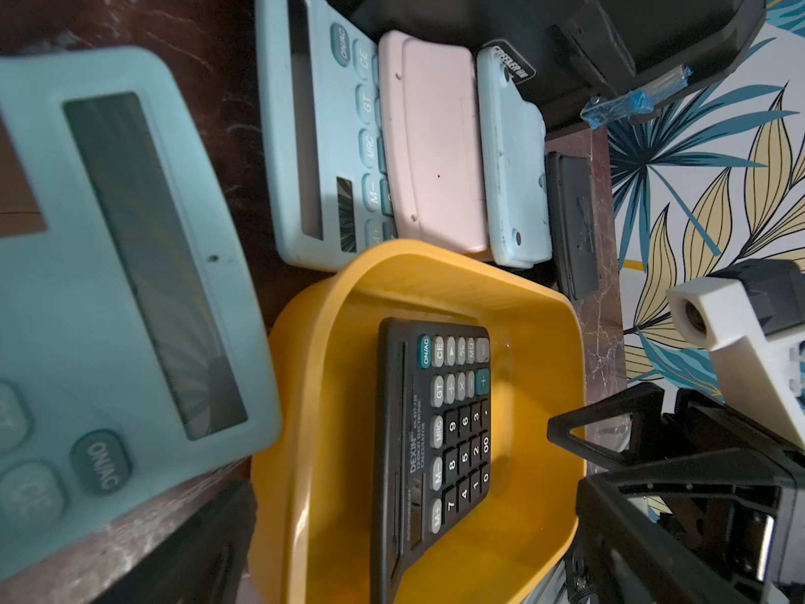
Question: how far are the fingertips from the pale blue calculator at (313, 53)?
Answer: approx. 16.9 centimeters

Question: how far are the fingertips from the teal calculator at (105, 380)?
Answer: approx. 9.4 centimeters

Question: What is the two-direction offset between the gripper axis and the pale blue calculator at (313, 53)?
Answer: 4.5 centimeters to the left, 11.2 centimeters up

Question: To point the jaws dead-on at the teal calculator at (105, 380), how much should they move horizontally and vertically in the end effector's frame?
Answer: 8.9 centimeters to the left, 2.5 centimeters up

